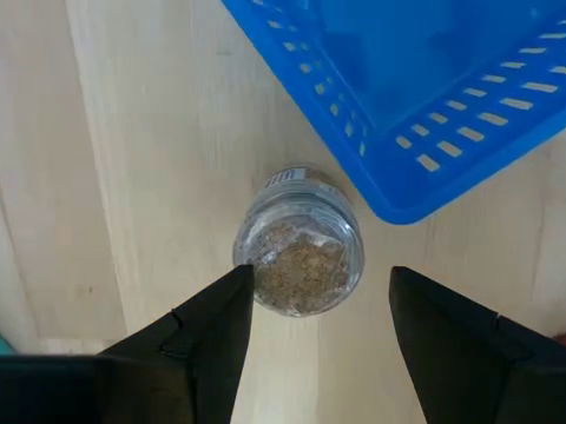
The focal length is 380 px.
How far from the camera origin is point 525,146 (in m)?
0.09

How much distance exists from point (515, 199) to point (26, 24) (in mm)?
206

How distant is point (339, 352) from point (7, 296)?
6.44 inches

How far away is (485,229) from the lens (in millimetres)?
158

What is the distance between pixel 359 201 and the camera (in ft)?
0.52

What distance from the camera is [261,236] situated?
0.11 m

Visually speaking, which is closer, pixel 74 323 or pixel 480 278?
pixel 480 278

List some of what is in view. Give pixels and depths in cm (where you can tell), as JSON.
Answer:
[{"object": "blue tray", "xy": [471, 106], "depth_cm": 12.3}, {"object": "small clear spice jar", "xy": [300, 240]}]

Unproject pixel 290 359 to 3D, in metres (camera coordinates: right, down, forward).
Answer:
(0.004, 0.072, 0.184)

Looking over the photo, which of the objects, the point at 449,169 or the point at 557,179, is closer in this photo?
the point at 449,169

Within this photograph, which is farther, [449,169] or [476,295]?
[476,295]

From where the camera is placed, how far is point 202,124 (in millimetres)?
154

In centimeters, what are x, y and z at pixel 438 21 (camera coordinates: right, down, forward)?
(5.6, -6.8, 13.6)

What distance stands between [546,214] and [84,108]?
0.19m

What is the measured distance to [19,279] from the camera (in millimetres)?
182

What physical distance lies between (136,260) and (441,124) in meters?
0.14

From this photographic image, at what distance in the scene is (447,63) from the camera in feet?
0.46

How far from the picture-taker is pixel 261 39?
9.1 cm
